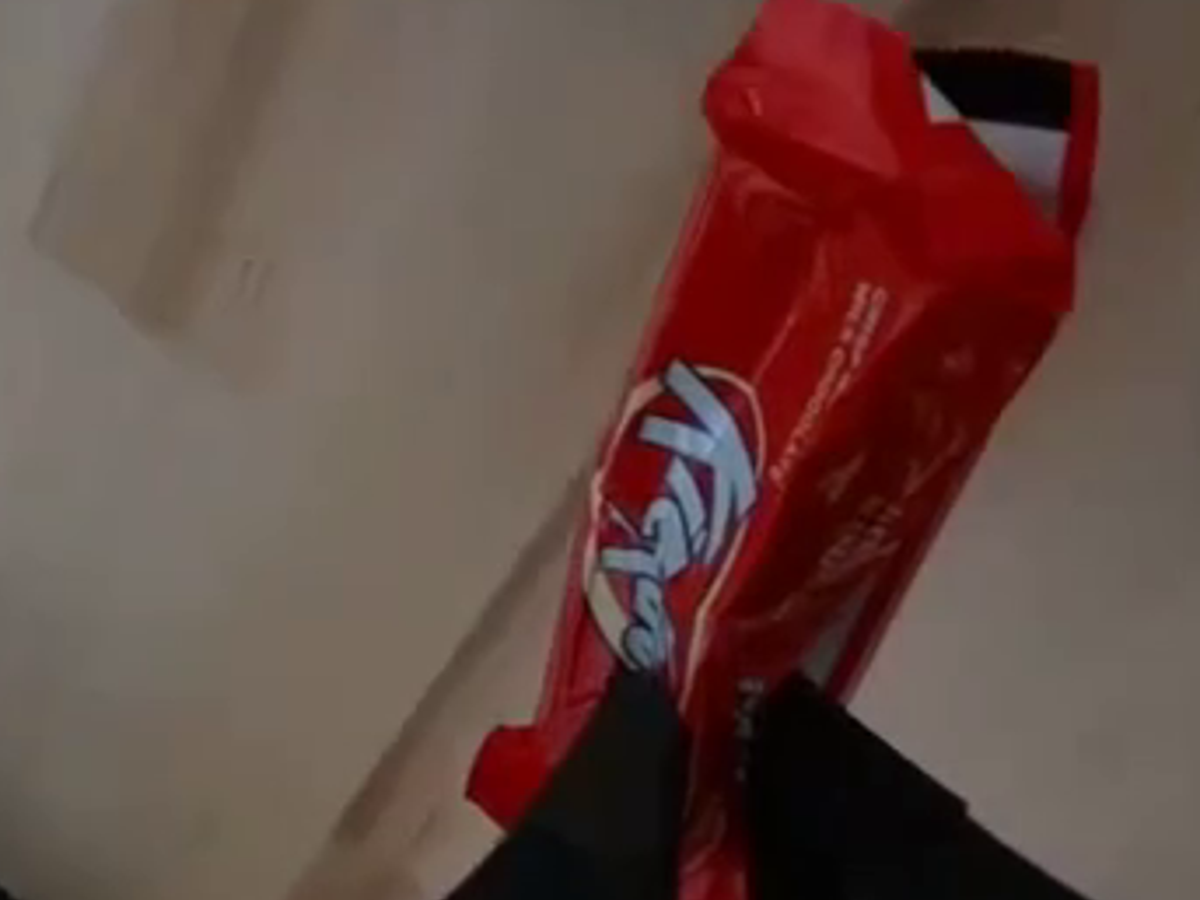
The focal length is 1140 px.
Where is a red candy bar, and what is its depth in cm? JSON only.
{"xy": [795, 467], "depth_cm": 8.3}
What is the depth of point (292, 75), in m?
0.152
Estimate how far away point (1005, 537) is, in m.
0.147
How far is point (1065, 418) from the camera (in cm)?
14.1
